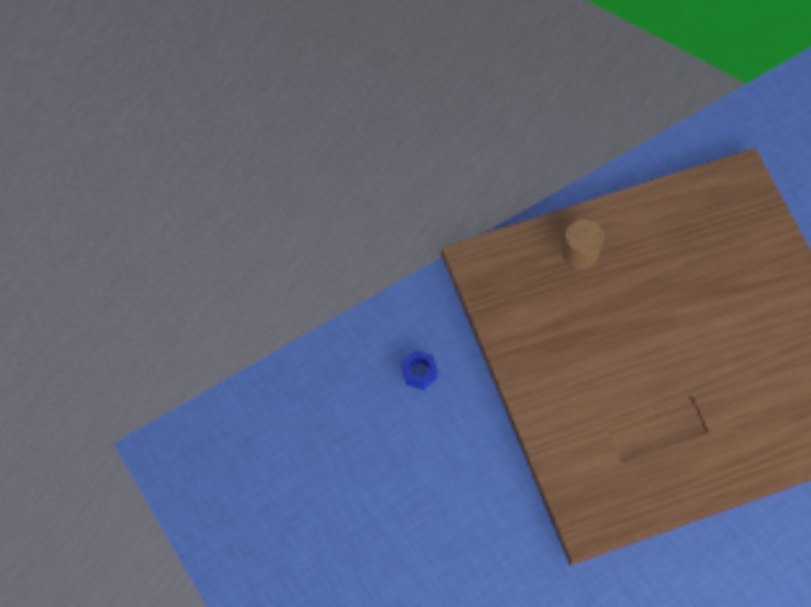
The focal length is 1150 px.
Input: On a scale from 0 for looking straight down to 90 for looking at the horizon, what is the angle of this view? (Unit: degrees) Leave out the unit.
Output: 26
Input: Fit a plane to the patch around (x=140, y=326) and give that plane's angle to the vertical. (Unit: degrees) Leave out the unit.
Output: 90
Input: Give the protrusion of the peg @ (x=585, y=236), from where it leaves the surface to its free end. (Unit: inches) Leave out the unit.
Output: 0.8
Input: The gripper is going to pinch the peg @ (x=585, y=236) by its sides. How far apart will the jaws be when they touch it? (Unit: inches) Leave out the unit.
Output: 0.9
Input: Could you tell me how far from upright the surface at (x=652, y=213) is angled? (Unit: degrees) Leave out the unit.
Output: 90
